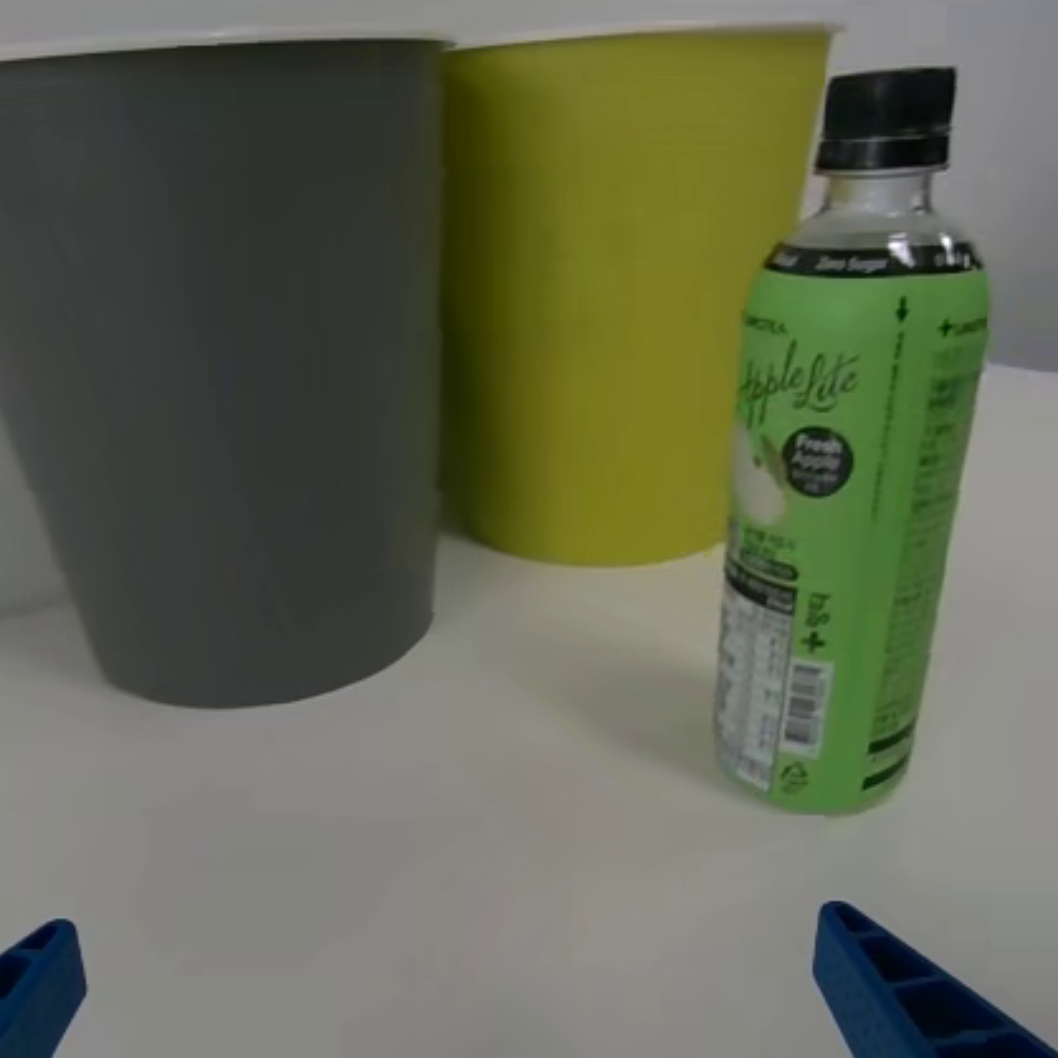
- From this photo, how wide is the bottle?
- 6.1 cm
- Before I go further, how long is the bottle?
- 20.6 cm
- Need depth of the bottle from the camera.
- 24.8 cm
